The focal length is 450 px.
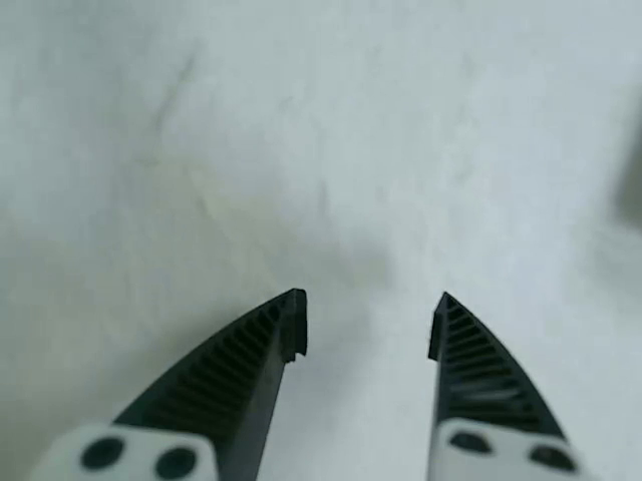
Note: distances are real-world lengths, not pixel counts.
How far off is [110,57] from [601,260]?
0.178 m

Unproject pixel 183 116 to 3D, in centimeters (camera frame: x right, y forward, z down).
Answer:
(-4.9, 15.0, -4.1)

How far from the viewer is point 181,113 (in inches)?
5.90

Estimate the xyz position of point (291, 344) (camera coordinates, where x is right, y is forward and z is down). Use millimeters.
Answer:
(-11, 124, 28)

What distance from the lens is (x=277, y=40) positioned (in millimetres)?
155

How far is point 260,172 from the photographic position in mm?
150

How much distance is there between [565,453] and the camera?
0.239 ft

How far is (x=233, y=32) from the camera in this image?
154 mm

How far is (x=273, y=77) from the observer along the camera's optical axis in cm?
15.3

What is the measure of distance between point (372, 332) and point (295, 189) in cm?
5.3

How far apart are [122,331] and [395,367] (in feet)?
0.286

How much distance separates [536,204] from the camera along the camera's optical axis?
0.156m

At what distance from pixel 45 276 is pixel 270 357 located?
0.277 ft

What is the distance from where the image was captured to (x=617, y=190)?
158 millimetres

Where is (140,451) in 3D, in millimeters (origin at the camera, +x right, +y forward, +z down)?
(-30, 72, 33)

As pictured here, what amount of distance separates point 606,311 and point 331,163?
0.106 metres

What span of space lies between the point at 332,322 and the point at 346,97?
0.076m

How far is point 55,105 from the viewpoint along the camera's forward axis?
14.7 cm
